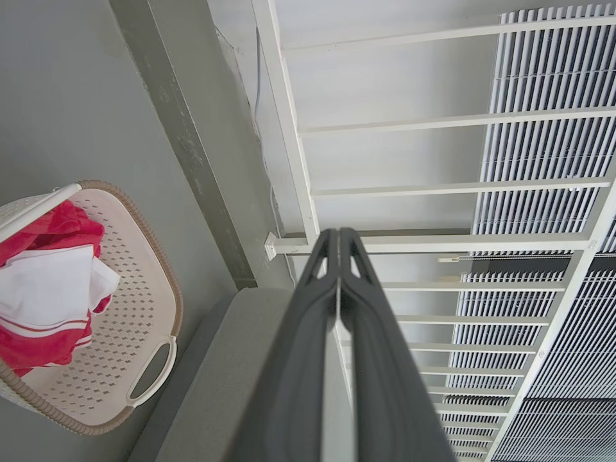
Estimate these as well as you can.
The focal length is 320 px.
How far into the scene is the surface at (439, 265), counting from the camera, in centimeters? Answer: About 115.6 centimeters.
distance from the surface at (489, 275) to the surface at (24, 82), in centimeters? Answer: About 123.4 centimeters.
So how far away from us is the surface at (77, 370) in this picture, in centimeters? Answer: About 44.7 centimeters.
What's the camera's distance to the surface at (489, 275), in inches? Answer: About 40.7 inches.
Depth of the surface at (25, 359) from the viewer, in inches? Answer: About 14.7 inches.
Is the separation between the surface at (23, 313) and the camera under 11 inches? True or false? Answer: False.
